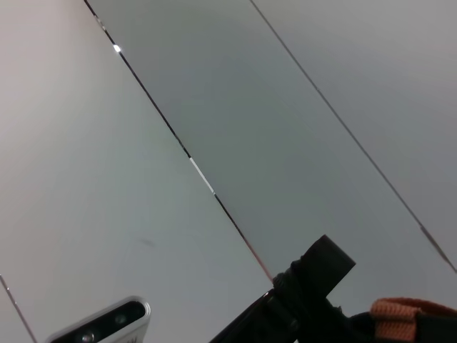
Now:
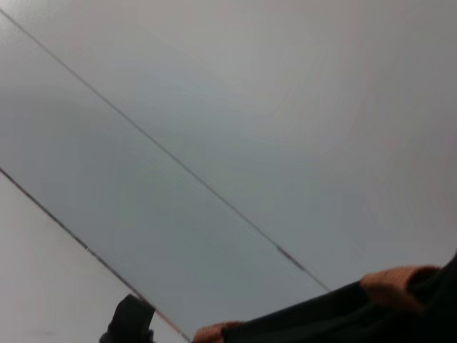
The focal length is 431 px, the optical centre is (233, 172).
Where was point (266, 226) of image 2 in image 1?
[415, 199]
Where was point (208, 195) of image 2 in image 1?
[352, 147]
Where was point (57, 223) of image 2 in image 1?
[181, 141]
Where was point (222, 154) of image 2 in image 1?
[386, 103]
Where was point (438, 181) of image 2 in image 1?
out of view
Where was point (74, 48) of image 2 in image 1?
out of view
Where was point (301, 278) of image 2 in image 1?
[440, 268]
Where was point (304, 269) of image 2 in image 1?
[447, 260]
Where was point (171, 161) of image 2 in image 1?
[320, 101]
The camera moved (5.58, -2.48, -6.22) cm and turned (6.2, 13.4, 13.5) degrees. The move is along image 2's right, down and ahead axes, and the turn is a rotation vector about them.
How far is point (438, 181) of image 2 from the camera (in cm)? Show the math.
Same point in image 1: out of view, so can't triangulate
Estimated depth ≈ 49.4 cm
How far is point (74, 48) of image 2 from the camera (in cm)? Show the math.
Same point in image 1: out of view, so can't triangulate
Estimated depth ≈ 65.3 cm
